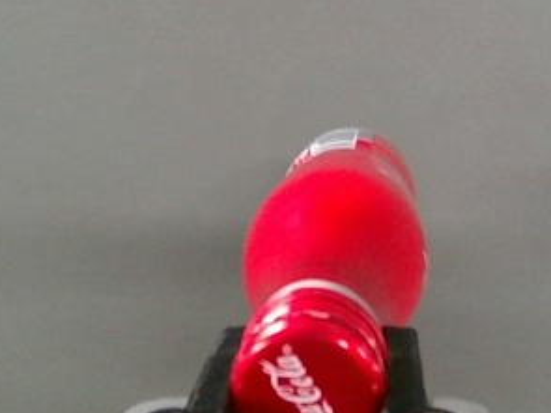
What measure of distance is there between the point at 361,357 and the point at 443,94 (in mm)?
294

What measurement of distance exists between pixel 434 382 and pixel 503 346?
0.046m

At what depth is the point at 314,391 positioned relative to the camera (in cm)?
12.4

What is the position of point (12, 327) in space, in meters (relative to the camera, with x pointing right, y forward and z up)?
(-0.158, 0.465, -0.072)

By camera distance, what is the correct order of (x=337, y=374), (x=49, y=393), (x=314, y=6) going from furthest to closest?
(x=49, y=393), (x=314, y=6), (x=337, y=374)

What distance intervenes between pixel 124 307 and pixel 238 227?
0.086 m

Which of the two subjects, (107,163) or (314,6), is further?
(107,163)

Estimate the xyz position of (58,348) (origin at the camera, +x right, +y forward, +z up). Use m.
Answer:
(-0.129, 0.463, -0.084)

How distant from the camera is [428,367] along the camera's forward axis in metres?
0.428

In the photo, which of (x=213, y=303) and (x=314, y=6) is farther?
(x=213, y=303)

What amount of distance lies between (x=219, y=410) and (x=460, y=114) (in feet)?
0.974

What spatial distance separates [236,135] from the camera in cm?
41.5

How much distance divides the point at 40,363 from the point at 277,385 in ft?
1.234

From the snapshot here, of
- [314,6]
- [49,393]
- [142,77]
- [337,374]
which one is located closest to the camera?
[337,374]

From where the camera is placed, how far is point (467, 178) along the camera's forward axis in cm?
39.9

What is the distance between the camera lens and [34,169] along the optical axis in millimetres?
439

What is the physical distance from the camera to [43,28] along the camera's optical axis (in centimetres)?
41.9

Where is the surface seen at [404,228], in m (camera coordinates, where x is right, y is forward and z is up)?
(0.031, 0.174, -0.005)

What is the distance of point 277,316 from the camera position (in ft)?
0.423

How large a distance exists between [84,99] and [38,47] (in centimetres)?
4.0

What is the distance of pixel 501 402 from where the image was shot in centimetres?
42.6

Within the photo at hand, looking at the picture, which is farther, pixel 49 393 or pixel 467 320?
pixel 49 393

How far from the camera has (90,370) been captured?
1.520ft
